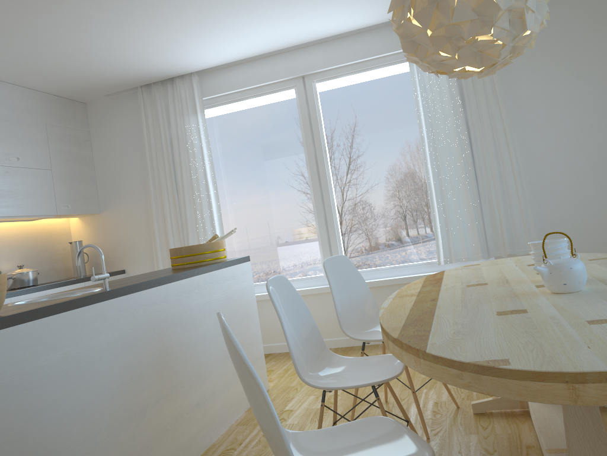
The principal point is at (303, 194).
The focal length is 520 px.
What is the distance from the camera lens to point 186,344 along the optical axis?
2.79 metres

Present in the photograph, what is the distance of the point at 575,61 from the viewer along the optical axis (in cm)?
412

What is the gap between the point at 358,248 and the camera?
4.69 metres

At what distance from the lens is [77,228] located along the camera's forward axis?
5.45m

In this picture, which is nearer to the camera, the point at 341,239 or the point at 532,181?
the point at 532,181

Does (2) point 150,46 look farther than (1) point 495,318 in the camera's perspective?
Yes

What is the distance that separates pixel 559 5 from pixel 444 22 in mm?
2822

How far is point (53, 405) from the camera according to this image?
6.18 ft

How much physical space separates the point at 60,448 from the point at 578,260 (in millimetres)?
1951

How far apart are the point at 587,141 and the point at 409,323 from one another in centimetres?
314

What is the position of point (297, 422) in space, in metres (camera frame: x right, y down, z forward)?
(-0.03, 1.30, 2.99)

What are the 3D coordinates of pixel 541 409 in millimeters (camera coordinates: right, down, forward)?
(1093, 987, 2410)

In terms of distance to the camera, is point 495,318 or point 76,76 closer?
point 495,318

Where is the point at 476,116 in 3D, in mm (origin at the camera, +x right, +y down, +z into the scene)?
(1408, -638, 4259)

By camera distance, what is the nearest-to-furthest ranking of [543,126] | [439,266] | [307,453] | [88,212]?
[307,453] → [543,126] → [439,266] → [88,212]

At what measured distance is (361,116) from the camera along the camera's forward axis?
15.4 feet

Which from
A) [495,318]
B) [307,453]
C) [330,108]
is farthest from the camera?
[330,108]

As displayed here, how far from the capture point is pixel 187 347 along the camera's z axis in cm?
279

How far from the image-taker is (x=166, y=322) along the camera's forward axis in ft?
8.70

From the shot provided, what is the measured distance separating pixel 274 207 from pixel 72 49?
2136mm

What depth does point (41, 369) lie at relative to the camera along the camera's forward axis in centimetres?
186

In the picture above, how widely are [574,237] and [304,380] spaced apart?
118 inches

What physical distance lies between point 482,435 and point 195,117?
146 inches
